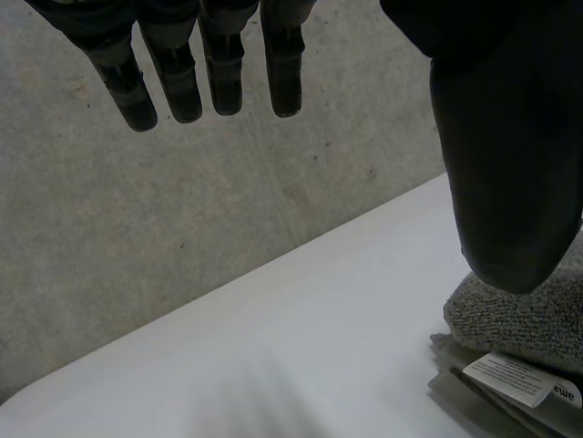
- depth to the spot at pixel (237, 154): 0.669 m
- spatial distance the spot at pixel (29, 26) to the spot at pixel (237, 154): 0.366 m
- farther from viewpoint the spot at pixel (313, 304) vs the spot at pixel (311, 260): the spot at pixel (311, 260)
- estimated depth of the spot at pixel (423, 247): 0.533 m
- the spot at pixel (29, 26) depth: 0.539 m
